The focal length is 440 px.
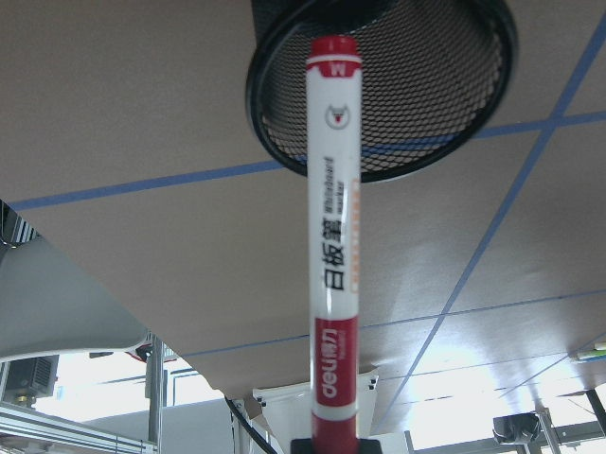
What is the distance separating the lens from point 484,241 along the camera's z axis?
1.575 ft

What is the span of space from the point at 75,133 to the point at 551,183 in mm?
389

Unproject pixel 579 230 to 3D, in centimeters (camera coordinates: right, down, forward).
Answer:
(30.5, 0.2, 48.3)

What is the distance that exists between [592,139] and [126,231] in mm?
394

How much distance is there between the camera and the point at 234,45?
243 mm

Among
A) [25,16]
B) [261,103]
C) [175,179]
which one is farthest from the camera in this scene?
[175,179]

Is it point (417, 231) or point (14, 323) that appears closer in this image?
point (417, 231)

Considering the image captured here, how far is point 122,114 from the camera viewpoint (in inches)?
10.82

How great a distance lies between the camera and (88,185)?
0.33 m

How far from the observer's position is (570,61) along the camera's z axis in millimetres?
280

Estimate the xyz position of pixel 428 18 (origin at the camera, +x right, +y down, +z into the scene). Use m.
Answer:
(0.057, -0.096, 0.199)

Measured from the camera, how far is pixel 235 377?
85.3cm

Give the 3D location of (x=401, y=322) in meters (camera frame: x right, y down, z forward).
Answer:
(0.151, 0.144, 0.679)

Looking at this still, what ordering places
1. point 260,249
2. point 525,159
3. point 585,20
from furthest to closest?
point 260,249
point 525,159
point 585,20

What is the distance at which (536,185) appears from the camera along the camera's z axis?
39.8cm

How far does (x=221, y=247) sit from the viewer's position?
0.43 meters

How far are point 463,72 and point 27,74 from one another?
0.749 ft

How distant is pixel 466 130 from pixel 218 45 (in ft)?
0.47

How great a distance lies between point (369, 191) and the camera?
37.6cm

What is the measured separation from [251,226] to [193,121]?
13.5cm

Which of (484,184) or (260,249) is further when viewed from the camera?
(260,249)

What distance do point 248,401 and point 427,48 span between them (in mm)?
944

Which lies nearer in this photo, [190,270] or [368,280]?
[190,270]
